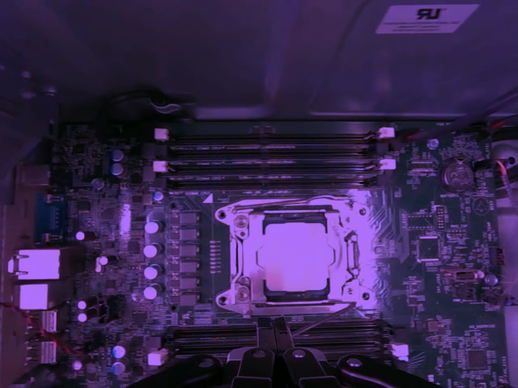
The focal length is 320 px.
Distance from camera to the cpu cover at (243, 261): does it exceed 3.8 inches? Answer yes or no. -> Yes
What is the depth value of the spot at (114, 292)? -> 8.1 inches
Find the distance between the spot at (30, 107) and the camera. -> 6.1 inches
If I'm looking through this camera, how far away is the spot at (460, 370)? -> 8.3 inches
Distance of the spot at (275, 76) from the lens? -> 6.3 inches
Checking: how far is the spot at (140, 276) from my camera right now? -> 8.1 inches
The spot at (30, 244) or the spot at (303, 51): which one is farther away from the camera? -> The spot at (30, 244)
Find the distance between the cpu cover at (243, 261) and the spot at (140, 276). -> 2.7 inches
